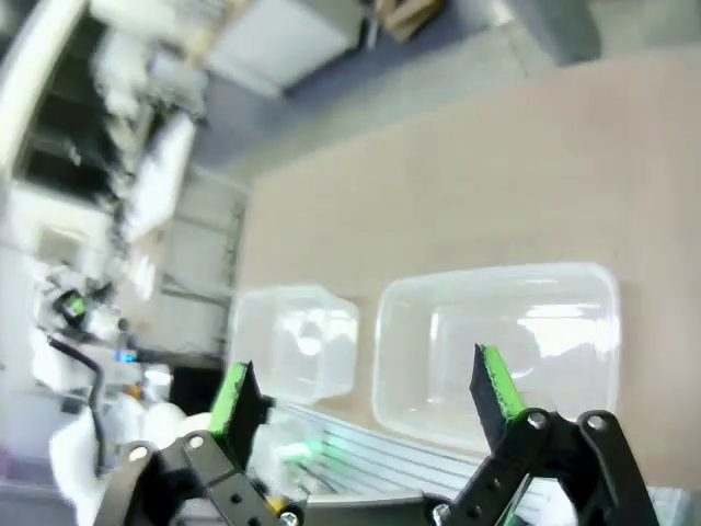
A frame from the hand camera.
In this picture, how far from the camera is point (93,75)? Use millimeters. Roughly 3739 mm from the viewpoint.
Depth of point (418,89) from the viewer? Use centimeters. Depth: 184.9 cm.
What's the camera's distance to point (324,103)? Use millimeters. It's 2470 mm away.
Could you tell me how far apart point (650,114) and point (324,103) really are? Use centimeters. It comes to 232.4 cm.
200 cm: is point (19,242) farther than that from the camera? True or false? True.
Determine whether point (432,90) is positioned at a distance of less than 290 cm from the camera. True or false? True.
